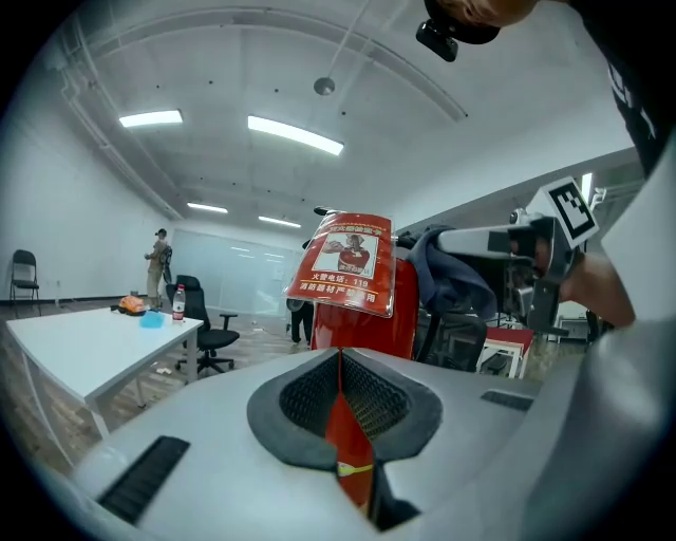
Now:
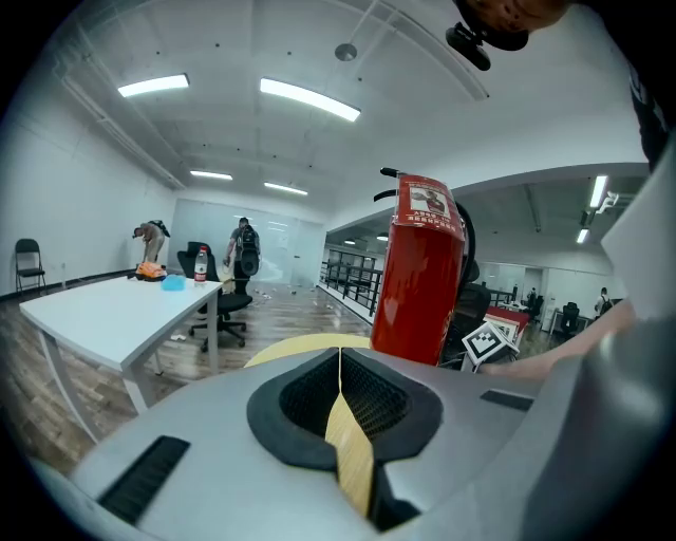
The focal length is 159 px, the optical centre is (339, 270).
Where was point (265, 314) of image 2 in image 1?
[256, 349]
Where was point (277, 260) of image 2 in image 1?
[272, 292]
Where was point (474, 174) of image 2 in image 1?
[459, 196]
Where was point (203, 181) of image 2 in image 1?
[199, 213]
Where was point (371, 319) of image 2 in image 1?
hidden
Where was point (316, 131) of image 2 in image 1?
[306, 166]
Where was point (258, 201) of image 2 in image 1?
[253, 233]
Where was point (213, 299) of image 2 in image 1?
[193, 337]
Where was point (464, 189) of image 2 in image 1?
[450, 212]
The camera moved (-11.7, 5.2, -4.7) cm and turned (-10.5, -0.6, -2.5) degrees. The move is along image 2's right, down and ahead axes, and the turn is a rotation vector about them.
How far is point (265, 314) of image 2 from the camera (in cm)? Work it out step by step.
Same point in image 1: (256, 349)
Lens distortion: too large to triangulate
Depth ≈ 244.5 cm
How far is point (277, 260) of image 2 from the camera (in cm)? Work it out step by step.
Same point in image 1: (272, 292)
Lens distortion: small
With the camera's turn undone = (272, 292) rotated by (10.5, 0.6, 2.5) degrees = (274, 260)
Disparity in x = 274 - 277 = -3 px, too small to triangulate
Depth ≈ 511.3 cm
